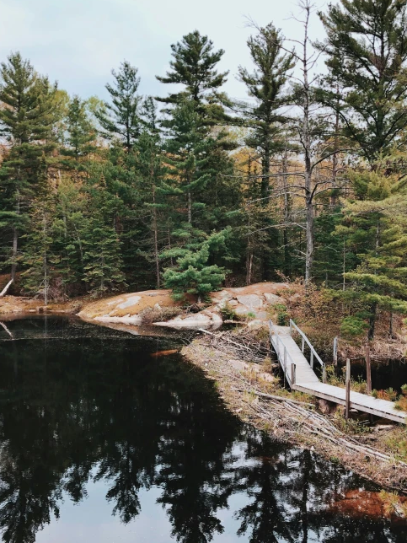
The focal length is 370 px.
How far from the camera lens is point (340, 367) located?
14331mm

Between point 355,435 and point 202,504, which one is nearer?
point 202,504

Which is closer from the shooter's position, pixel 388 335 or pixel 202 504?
pixel 202 504

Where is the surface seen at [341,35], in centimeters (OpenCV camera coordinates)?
(694, -1183, 1826)

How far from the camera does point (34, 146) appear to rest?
96.9 feet

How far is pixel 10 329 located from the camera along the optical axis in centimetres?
2211

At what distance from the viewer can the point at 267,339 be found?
687 inches

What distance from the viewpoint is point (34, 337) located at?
20.0 meters

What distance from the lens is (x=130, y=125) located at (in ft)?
109

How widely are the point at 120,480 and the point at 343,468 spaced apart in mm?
4621

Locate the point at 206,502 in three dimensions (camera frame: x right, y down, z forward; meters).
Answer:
(0.07, 4.32, 7.02)

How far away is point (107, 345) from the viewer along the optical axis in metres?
18.5

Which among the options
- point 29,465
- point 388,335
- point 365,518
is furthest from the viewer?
point 388,335

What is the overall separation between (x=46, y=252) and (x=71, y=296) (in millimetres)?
4052

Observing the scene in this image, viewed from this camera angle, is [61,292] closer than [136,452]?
No

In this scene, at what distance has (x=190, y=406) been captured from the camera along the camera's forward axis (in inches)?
441

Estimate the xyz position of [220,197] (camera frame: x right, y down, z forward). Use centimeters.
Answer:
(134, -581, 2914)

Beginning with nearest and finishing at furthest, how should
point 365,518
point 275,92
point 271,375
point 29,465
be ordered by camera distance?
1. point 365,518
2. point 29,465
3. point 271,375
4. point 275,92

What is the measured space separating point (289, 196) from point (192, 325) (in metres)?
15.3

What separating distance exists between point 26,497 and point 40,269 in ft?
80.5

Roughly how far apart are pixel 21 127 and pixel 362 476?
31794 millimetres

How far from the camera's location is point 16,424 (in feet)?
33.3

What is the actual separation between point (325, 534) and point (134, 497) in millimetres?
3563
